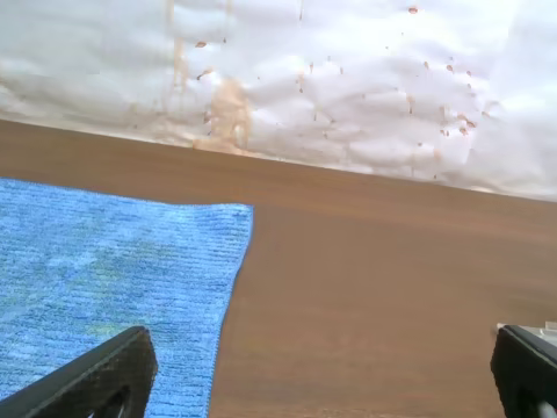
1. Along the approach direction, how far is the cloth located at [81, 265] past the fingertips? (in mm) No need to be exact. Answer in JSON.
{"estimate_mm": 199}
2. can u tell if the cloth located at [81, 265] is left or right of gripper
Answer in JSON.
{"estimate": "left"}
